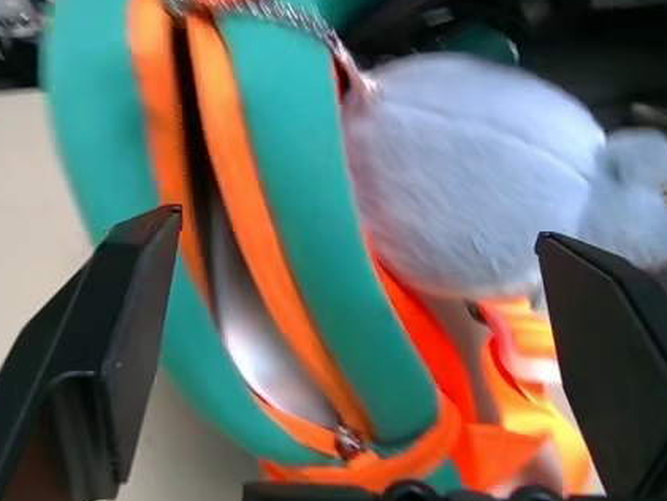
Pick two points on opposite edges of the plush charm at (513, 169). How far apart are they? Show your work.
True span ~ 6.7 cm
Opposite edges: (497, 63), (532, 288)
Span in pixels = sqrt((532 - 497)**2 + (288 - 63)**2) = 228 px
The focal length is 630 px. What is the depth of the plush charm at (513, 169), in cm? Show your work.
Distance from the camera = focal length * true span / span in pixels = 630 * 6.7 / 228 = 18.5 cm
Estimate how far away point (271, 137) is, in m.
0.15
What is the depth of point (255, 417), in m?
0.17
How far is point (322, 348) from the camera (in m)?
0.17
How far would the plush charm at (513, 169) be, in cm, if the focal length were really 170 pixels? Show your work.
Distance from the camera = focal length * true span / span in pixels = 170 * 6.7 / 228 = 5.0 cm
